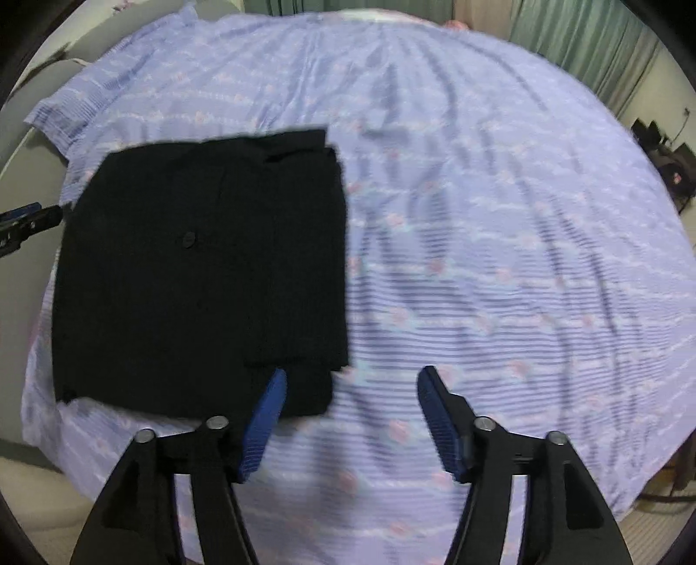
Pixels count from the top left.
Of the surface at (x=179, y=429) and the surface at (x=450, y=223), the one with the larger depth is the surface at (x=450, y=223).
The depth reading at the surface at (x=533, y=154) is 0.310 metres.
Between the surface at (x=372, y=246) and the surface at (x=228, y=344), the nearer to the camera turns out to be the surface at (x=228, y=344).
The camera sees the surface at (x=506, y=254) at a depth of 0.257 metres.
